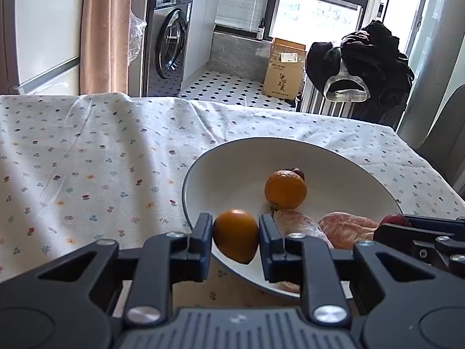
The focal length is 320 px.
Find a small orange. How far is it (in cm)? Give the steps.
Pixel: (284, 187)
Edge pixels: (264, 190), (306, 188)
Size in pixels = √((306 - 264)² + (190 - 188)²) = 42 px
Real size ≈ 3.9 cm
Depth = focal length × real size / size in pixels = 320 × 3.9 / 42 = 29.7 cm
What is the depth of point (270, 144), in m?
0.345
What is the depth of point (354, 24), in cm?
251.6
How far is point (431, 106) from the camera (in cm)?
115.1
